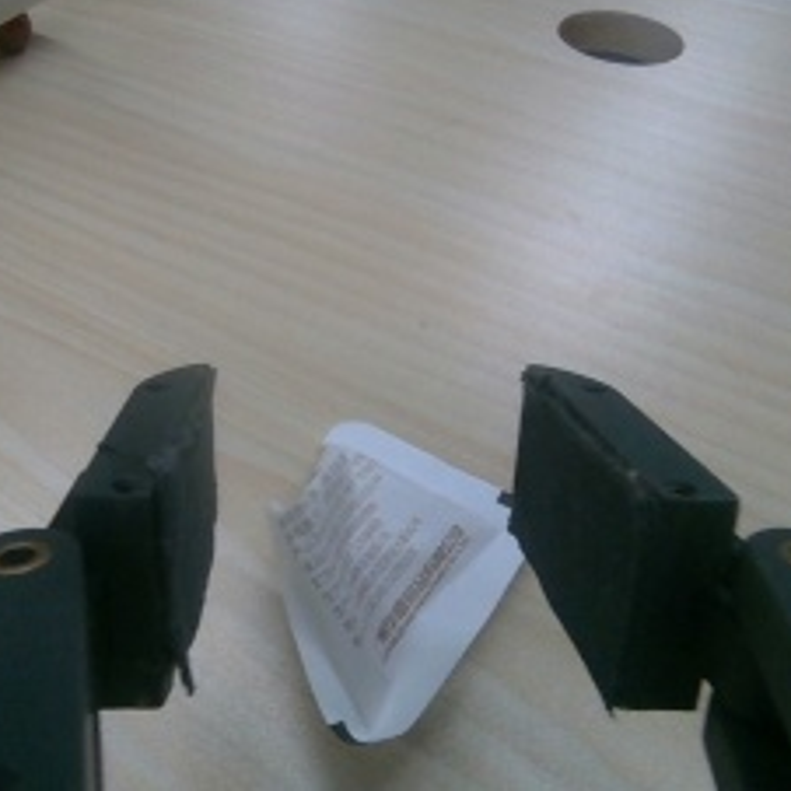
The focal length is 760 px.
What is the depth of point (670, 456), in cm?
7.6
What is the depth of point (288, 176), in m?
0.241
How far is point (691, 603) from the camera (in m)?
0.072
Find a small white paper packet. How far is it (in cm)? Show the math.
Location: (397, 551)
Edge pixels: (275, 511), (467, 645)
Span in pixels = √((467 - 275)² + (645 - 511)²) = 234 px
True span ≈ 4.5 cm
Distance = focal length × true span / span in pixels = 760 × 4.5 / 234 = 14.6 cm
